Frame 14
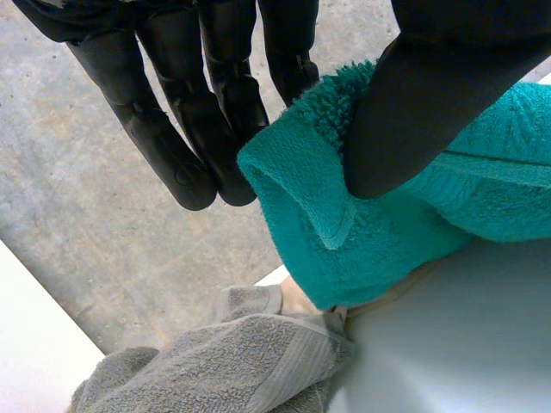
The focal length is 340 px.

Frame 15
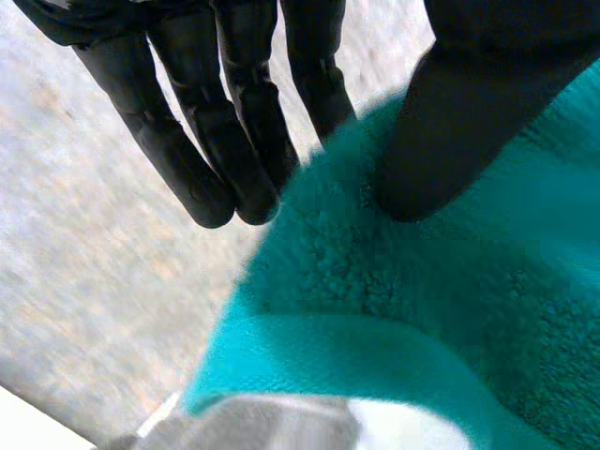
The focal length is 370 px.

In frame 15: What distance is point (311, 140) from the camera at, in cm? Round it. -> 59cm
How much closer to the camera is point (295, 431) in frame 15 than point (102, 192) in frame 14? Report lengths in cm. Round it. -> 30cm
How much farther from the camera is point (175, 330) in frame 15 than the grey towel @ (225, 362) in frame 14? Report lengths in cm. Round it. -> 29cm
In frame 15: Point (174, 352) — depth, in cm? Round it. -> 57cm
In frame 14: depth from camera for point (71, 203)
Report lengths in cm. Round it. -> 54cm
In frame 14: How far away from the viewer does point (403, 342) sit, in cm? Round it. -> 28cm
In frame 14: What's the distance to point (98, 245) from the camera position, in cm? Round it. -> 56cm
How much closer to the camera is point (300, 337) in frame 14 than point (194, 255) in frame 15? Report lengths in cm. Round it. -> 26cm
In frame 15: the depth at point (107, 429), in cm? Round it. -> 56cm
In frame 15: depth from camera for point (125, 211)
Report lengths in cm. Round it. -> 51cm
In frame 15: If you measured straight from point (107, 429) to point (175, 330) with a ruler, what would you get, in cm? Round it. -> 18cm
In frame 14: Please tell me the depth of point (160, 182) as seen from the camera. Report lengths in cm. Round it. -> 57cm
